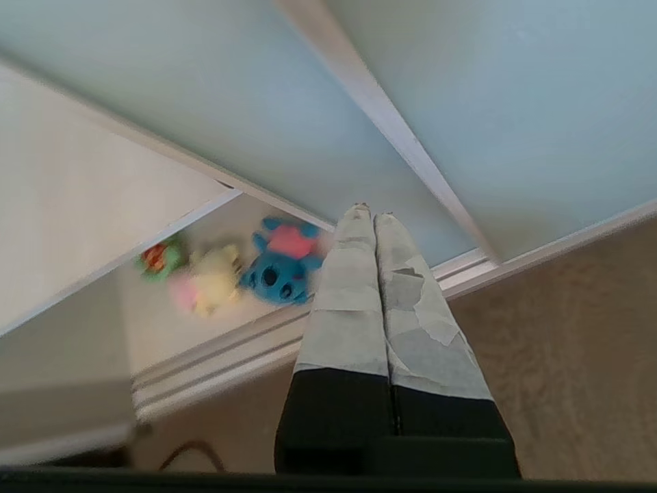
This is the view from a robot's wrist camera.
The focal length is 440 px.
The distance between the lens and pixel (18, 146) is 642 millimetres.
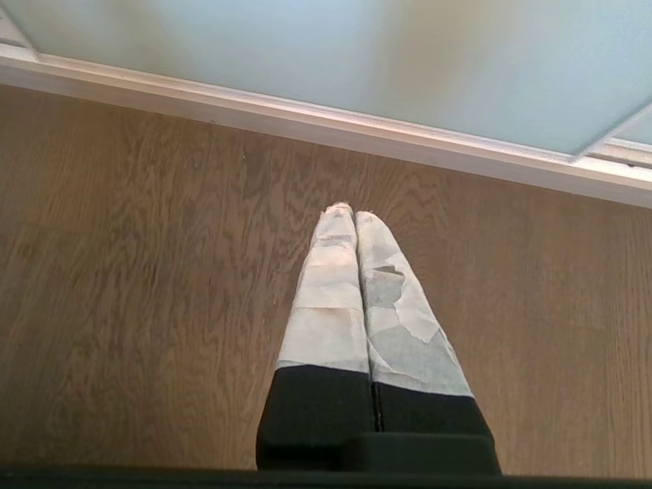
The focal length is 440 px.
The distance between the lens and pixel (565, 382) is 712 millimetres.
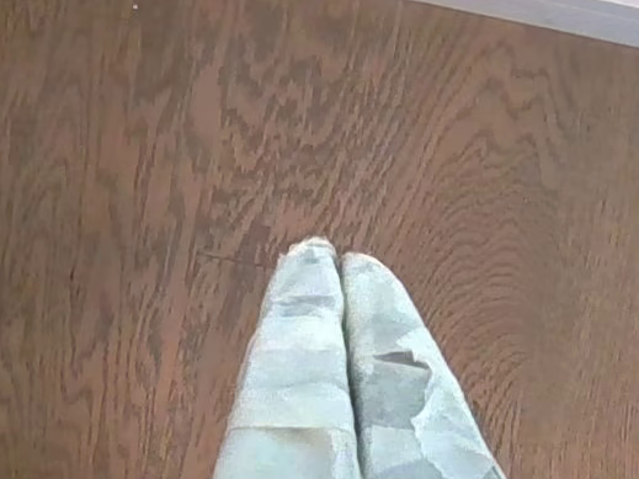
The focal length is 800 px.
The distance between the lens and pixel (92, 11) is 621 millimetres.
